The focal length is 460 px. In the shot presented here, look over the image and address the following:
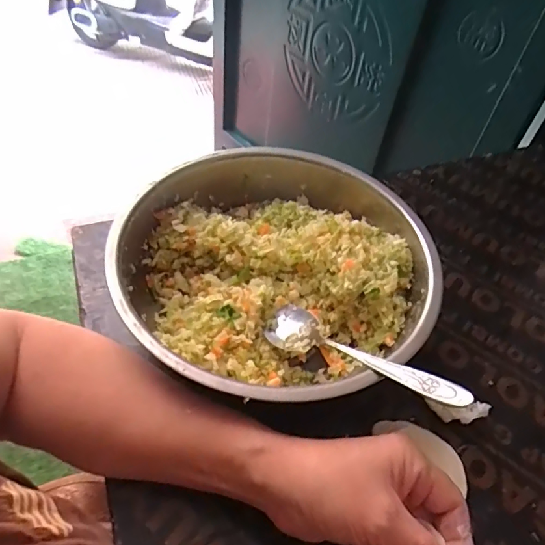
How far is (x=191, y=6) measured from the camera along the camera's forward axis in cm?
252.5

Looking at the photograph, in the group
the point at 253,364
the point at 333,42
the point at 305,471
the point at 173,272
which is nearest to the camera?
the point at 305,471

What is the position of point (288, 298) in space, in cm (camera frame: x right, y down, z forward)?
(1.3, 2.2, 39.0)

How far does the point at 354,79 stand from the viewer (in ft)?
2.580

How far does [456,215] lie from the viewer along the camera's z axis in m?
0.533

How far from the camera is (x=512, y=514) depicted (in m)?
0.329

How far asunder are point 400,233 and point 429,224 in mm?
136

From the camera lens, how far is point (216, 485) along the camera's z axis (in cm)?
28.3

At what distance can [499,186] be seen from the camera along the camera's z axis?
567 millimetres

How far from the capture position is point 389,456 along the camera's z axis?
0.270m

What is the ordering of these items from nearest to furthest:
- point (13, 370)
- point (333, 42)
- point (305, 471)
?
point (305, 471), point (13, 370), point (333, 42)

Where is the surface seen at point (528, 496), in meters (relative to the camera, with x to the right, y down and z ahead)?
(0.186, 0.163, 0.337)

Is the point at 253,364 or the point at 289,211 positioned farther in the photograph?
the point at 289,211

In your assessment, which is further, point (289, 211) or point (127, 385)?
point (289, 211)

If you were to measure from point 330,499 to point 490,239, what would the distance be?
366 mm

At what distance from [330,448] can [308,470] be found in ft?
0.066

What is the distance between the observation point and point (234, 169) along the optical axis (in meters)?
0.439

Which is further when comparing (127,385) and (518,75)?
(518,75)

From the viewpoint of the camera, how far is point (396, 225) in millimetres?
411

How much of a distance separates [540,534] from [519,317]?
190 millimetres

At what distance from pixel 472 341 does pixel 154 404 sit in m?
0.285

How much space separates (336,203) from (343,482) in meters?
0.269

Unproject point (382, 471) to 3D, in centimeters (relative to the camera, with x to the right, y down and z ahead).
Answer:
(6.2, 11.2, 26.2)
